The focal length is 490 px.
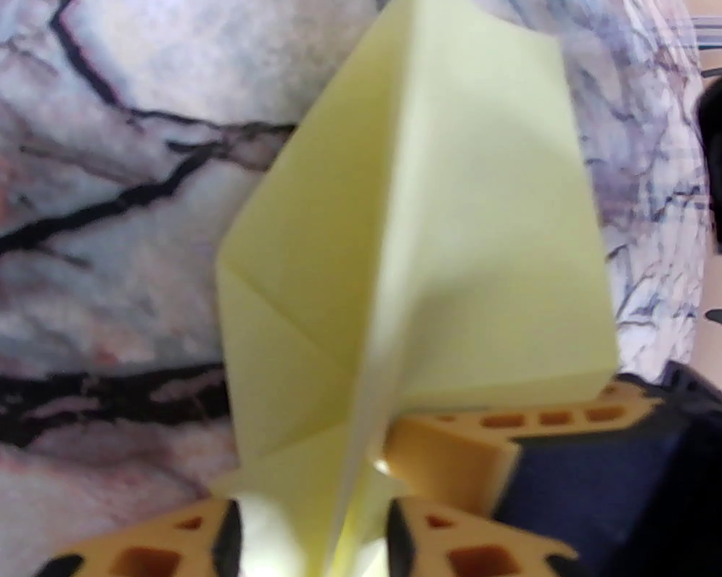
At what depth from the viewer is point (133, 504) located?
0.078 meters

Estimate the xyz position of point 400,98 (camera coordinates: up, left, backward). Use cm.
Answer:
(4.1, -0.9, -9.8)

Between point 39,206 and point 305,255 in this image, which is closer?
point 39,206

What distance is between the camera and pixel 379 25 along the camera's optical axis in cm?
10.0

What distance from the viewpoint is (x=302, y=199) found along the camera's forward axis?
0.298 ft

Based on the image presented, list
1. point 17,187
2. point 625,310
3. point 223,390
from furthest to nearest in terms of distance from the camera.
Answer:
point 625,310
point 223,390
point 17,187

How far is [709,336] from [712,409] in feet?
2.089

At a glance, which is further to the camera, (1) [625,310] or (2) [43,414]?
(1) [625,310]

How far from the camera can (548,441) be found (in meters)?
0.084

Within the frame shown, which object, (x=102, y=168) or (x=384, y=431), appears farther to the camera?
(x=384, y=431)

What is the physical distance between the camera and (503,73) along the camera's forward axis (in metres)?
0.127

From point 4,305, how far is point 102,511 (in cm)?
4.2

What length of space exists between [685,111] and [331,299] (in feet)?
1.509

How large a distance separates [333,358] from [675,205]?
14.38 inches

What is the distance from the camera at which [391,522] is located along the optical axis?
88 mm

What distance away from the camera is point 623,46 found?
0.723 feet

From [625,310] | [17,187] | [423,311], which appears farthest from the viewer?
[625,310]

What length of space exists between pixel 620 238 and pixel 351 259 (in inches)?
7.45

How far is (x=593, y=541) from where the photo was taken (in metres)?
0.077

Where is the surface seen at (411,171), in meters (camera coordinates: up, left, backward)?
(0.025, -0.011, -0.102)

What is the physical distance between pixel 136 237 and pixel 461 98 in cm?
8.4

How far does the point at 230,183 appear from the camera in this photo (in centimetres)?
8.3

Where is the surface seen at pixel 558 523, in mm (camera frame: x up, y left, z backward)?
(-46, -40, -81)
